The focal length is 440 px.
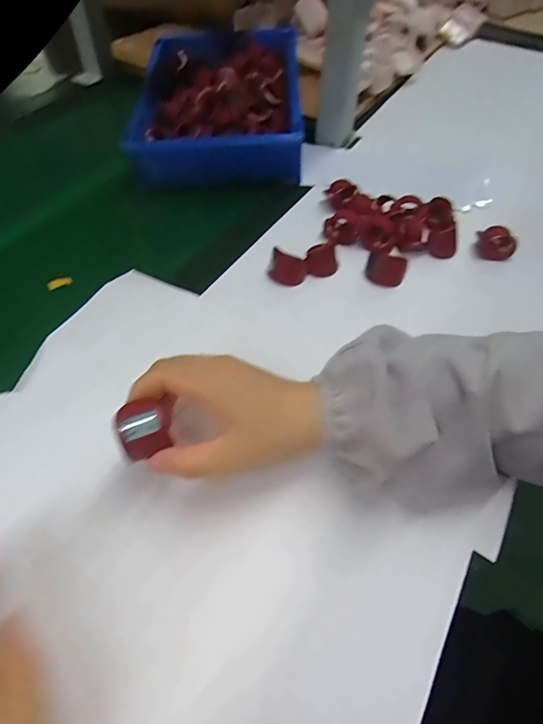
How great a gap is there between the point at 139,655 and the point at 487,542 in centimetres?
23.4

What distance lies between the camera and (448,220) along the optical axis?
0.486 meters

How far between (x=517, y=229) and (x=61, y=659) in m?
1.697

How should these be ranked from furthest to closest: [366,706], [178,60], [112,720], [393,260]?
1. [178,60]
2. [393,260]
3. [366,706]
4. [112,720]

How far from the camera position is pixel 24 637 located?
0.226 m

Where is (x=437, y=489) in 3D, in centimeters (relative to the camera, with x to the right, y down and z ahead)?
(11.0, 8.4, 29.1)

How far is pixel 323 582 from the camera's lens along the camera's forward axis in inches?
12.21

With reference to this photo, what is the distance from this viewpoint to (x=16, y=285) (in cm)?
135.7

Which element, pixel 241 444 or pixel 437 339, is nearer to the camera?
pixel 241 444

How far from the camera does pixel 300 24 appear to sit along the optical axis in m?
0.739

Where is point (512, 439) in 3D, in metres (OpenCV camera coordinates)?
(0.151, 0.049, 0.275)

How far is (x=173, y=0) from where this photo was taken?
2.957ft

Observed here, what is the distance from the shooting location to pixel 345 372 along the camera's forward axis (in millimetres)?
288

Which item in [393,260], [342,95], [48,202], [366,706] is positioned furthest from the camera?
[48,202]

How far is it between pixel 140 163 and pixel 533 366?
1.536ft

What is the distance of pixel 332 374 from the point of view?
292mm

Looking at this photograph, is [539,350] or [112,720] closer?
[112,720]

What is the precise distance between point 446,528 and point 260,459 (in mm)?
139

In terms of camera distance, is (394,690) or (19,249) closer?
(394,690)

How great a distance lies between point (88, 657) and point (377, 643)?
0.181 meters

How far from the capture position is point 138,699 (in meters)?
0.254

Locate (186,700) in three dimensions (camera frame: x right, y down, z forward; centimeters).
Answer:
(-5.1, 20.2, 26.2)

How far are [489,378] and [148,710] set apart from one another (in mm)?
281
